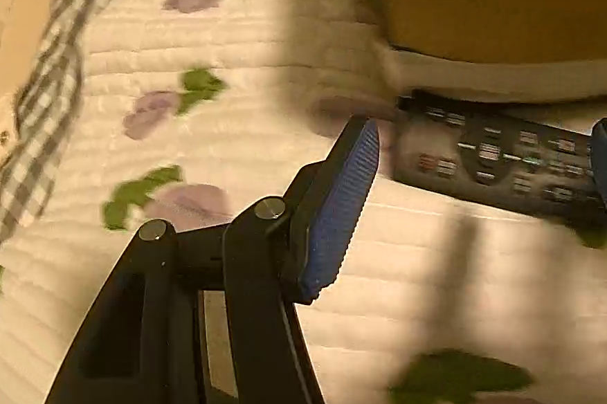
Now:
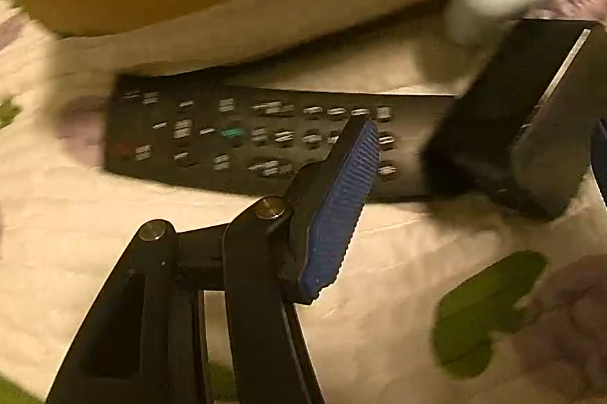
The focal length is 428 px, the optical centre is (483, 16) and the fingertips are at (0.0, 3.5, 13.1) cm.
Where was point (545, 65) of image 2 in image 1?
out of view
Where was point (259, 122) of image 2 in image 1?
[554, 155]
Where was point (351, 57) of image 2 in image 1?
out of view
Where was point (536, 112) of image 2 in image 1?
out of view
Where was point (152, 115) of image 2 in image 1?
[455, 135]
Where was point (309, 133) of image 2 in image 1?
[589, 169]
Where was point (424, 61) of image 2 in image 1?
out of view
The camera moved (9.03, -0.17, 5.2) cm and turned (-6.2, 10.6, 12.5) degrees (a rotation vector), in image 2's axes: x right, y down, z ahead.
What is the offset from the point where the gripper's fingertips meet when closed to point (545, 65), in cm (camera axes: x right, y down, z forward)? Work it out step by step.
Match in image 1: out of view, so can't triangulate
Depth by eye ≈ 14.0 cm
Right of the camera = (x − centre x) × depth ÷ focal length = (545 − 483) × 14.0 ÷ 428 = 2.0 cm
Down from the camera = (y − centre y) × depth ÷ focal length = (65 − 16) × 14.0 ÷ 428 = 1.6 cm
From the fingertips = (right, down, depth) − fingertips = (2.0, 1.6, 14.0) − (0.0, 3.5, 13.1) = (2.0, -1.9, 0.9) cm
Would the fingertips close on that exact spot? maybe
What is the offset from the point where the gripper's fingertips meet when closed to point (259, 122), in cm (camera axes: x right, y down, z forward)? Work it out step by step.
Match in image 1: (554, 155)
Lens distortion: too large to triangulate
Depth by eye ≈ 14.1 cm
Right of the camera ≈ -8.3 cm
Down from the camera ≈ 3.9 cm
From the fingertips = (right, down, depth) − fingertips = (-8.3, 3.9, 14.1) − (0.0, 3.5, 13.1) = (-8.3, 0.4, 1.0) cm
Would the fingertips close on that exact spot? no
